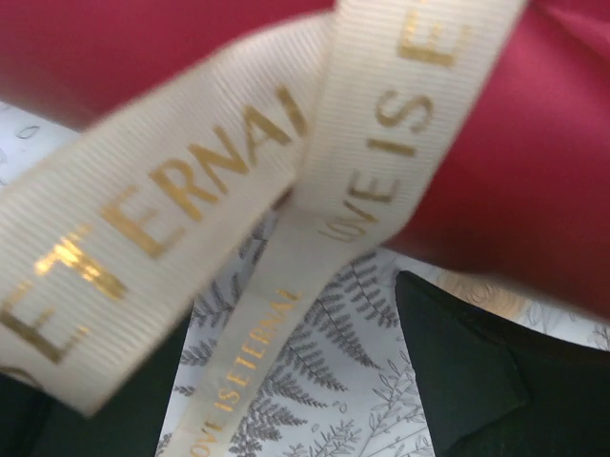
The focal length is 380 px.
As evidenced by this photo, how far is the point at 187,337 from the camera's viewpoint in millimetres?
158

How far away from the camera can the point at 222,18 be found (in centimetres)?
5.7

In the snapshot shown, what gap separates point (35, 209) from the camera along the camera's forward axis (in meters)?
0.052

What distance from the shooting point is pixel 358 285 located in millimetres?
151

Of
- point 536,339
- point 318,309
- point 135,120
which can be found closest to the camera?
point 135,120

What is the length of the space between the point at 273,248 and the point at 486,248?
0.250ft

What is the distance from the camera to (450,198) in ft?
0.236

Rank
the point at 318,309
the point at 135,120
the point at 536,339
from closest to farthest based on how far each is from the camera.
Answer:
1. the point at 135,120
2. the point at 536,339
3. the point at 318,309

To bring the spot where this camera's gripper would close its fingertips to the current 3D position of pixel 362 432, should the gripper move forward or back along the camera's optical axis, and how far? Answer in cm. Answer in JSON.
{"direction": "forward", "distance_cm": 2.3}

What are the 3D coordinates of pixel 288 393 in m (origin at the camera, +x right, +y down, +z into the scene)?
(-0.004, 0.072, 0.166)

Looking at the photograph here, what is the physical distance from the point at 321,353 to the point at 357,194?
107 mm

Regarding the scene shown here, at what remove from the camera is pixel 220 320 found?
15.6 cm

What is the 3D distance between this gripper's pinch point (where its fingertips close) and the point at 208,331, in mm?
44

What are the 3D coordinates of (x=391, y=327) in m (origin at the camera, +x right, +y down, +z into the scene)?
(0.039, 0.040, 0.157)

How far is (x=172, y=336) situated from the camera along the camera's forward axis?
0.410 ft

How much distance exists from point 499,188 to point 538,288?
0.121ft

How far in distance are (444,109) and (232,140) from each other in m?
0.035

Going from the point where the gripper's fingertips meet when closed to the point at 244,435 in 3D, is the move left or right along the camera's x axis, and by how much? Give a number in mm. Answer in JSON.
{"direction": "left", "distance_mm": 23}

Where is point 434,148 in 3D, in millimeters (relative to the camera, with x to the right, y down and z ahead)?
(24, -15, 65)

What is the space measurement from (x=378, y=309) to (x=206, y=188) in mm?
112

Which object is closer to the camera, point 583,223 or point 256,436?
point 583,223

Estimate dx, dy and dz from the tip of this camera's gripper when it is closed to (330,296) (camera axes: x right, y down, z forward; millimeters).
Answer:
(15, 8, 4)

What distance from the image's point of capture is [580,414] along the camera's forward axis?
0.183ft

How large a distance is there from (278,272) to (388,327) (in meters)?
0.053

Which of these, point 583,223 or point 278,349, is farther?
point 278,349

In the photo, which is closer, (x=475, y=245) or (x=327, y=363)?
(x=475, y=245)

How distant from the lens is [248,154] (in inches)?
2.50
